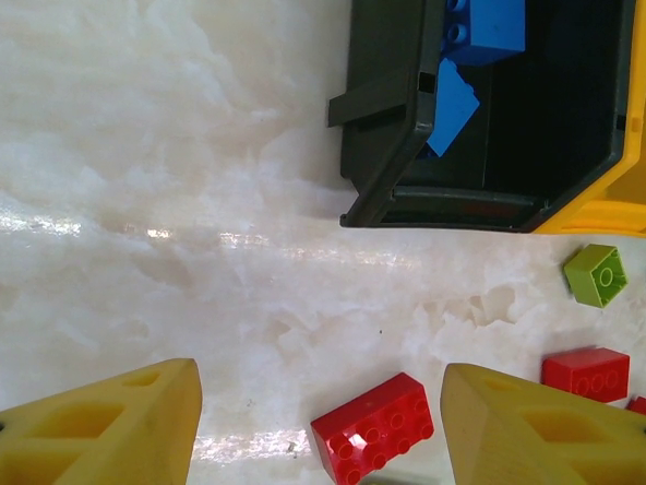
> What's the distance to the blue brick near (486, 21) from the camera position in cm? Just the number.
21.8
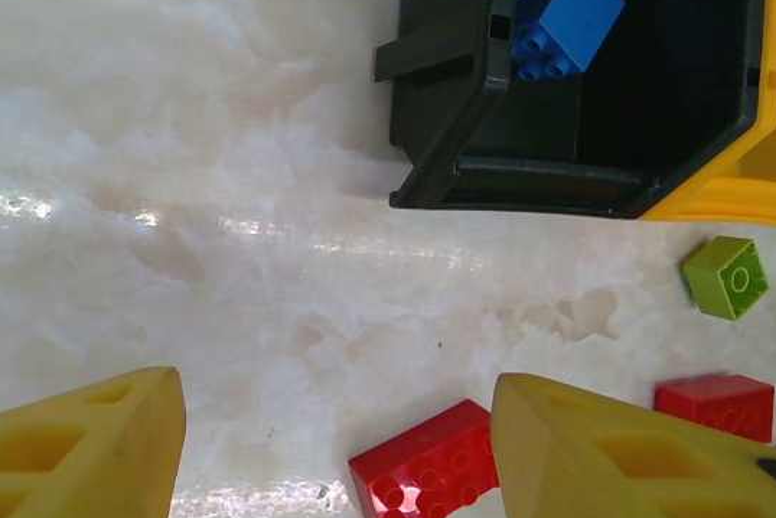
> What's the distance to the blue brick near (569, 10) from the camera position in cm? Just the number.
22.6
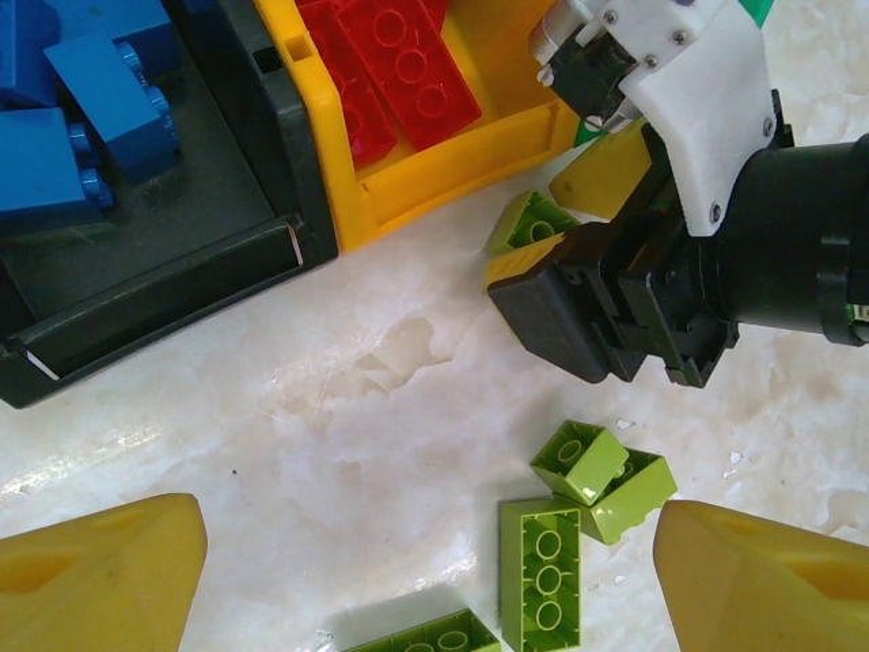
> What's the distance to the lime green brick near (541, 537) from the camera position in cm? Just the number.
24.1
